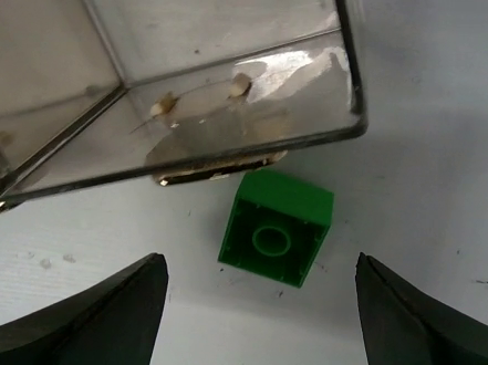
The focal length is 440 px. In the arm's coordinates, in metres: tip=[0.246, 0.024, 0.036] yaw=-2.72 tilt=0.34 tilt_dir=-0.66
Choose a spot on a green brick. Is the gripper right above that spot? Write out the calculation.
Green brick: pixel (282, 215)
Where the gripper would land: (263, 256)
Offset right in the image ≈ 0.006 m
Offset up in the image ≈ 0.016 m
Image right, in the arm's axes = (cos(yaw), sin(yaw)) = (cos(-2.72), sin(-2.72)) = (-0.912, -0.409)
Image up, in the arm's axes = (-sin(yaw), cos(yaw)) = (0.409, -0.912)
Move = offset right * image right + offset up * image up = 0.006 * (-0.912, -0.409) + 0.016 * (0.409, -0.912) = (0.001, -0.017) m
New position = tip + move = (0.246, 0.024) + (0.001, -0.017) = (0.247, 0.007) m
Length of the move = sqrt(0.001^2 + (-0.017)^2) = 0.017 m
Lined up (within 0.02 m)? 0.017 < 0.02, so yes
